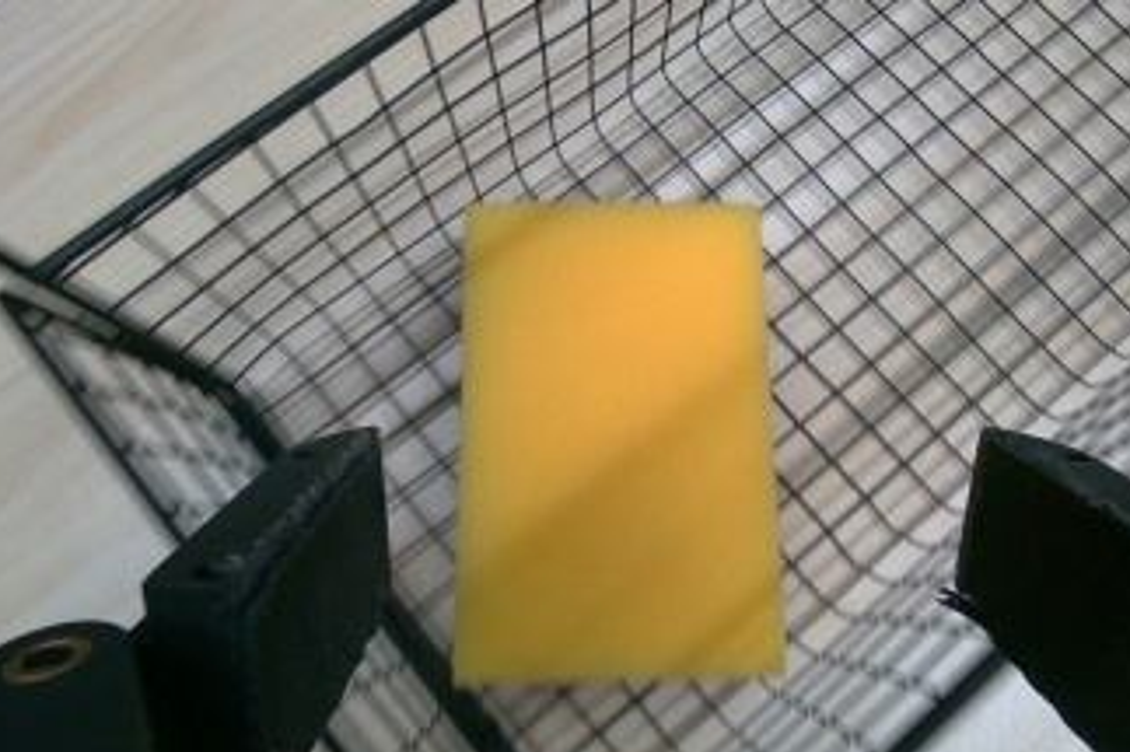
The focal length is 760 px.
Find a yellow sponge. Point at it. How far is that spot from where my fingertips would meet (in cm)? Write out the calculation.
Where the fingertips would meet: pixel (673, 470), depth ~ 11.4 cm
Yellow sponge: pixel (617, 456), depth ~ 16.3 cm
Forward = object depth - fingertip depth = 16.3 - 11.4 = 4.9 cm
Right of the fingertips ~ -0.8 cm
Down from the fingertips ~ 0.0 cm
Distance = sqrt(forward**2 + right**2 + down**2) = sqrt(4.9**2 + (-0.8)**2 + 0.0**2) = 5.0 cm
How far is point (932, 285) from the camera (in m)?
0.21
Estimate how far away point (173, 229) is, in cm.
20.8
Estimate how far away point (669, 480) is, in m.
0.16
